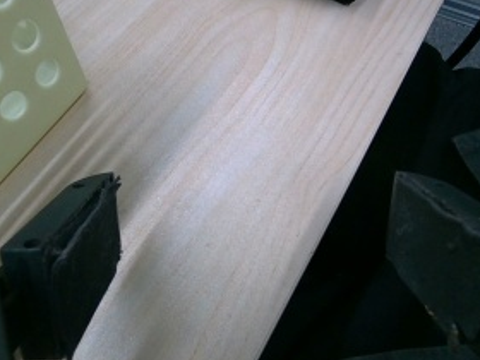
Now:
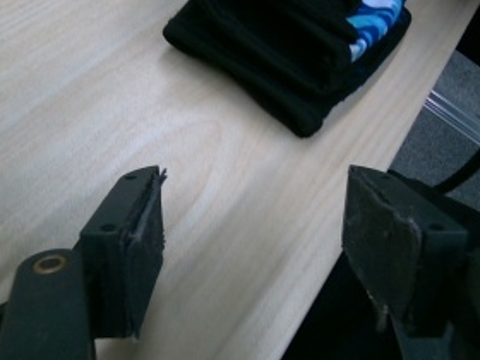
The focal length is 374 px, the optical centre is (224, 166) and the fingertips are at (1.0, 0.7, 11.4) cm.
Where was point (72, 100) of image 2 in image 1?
[155, 15]
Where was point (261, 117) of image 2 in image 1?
out of view
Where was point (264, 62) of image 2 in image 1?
out of view
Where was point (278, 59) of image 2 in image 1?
out of view
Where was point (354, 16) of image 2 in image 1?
out of view
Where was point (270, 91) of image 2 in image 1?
out of view
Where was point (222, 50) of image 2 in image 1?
out of view
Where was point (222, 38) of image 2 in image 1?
out of view
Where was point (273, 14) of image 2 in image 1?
out of view
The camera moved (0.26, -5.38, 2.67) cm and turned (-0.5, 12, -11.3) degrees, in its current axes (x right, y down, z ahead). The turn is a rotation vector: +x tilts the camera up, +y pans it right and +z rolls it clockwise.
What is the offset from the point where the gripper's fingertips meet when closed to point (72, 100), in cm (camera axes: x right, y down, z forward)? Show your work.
Match in image 1: (155, 15)
Lens distortion: small
Without the rotation = (155, 15) rotated by (0.5, -12, 11.3) degrees = (104, -16)
Parallax in y = -16 - 100 = -116 px
Pixels from centre = -16 - 166 = -182 px
Depth = (focal length · move down - pixels from centre · move ahead) / parallax = (374 · (-5.38) - (-182) · 2.67) / (-116) = (-2012.12 - (-485.94)) / (-116) = -1526.18 / (-116) = 13.2 cm
Right of the camera = (x - centre x) · depth / focal length = (72 - 224) · 13.2 / 374 = -5.4 cm
Down from the camera = (y - centre y) · depth / focal length = (100 - 166) · 13.2 / 374 = -2.3 cm
Offset = (right, down, depth) - fingertips = (-5.4, -2.3, 13.2) - (1.0, 0.7, 11.4) = (-6.4, -3.0, 1.8) cm
Between the fingers? no
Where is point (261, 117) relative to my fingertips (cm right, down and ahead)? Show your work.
Match in image 1: out of view, so can't triangulate
Depth by eye ≈ 14.7 cm
Right of the camera = (x - centre x) · depth / focal length = (261 - 224) · 14.7 / 374 = 1.5 cm
Down from the camera = (y - centre y) · depth / focal length = (117 - 166) · 14.7 / 374 = -1.9 cm
Offset = (right, down, depth) - fingertips = (1.5, -1.9, 14.7) - (1.0, 0.7, 11.4) = (0.5, -2.6, 3.3) cm
Between the fingers? no
